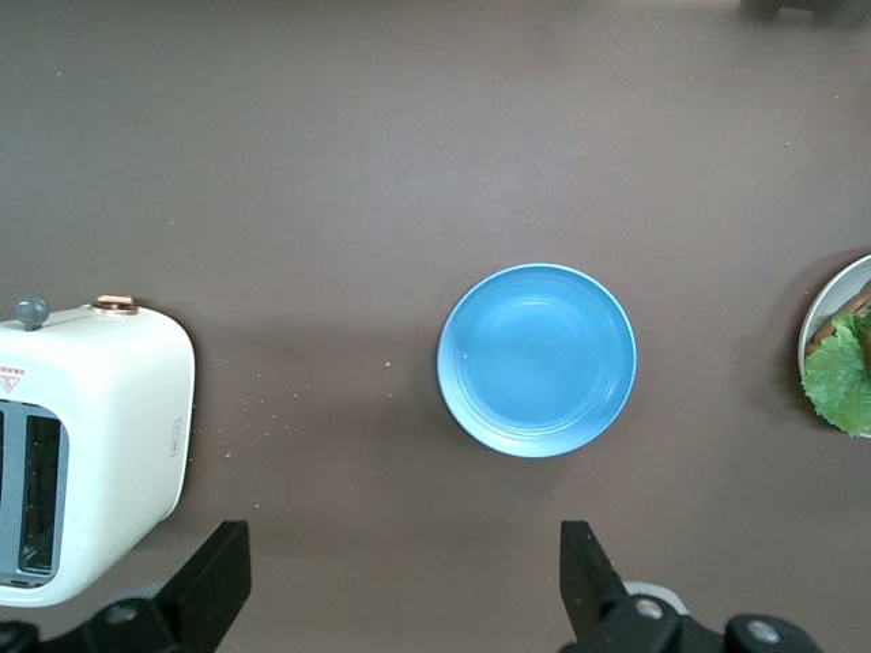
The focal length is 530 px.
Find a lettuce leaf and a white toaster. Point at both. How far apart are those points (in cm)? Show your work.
Lettuce leaf: pixel (836, 381), depth ~ 51.4 cm
White toaster: pixel (95, 380), depth ~ 39.2 cm
Offset across the image ~ 64.8 cm
Depth offset = 51.4 - 39.2 = 12.2 cm
Straight-line distance = sqrt(offset across the image**2 + depth offset**2) = sqrt(64.8**2 + 12.2**2) = 65.9 cm
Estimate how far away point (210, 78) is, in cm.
50.3
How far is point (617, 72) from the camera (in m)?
0.506
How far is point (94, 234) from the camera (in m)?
0.525
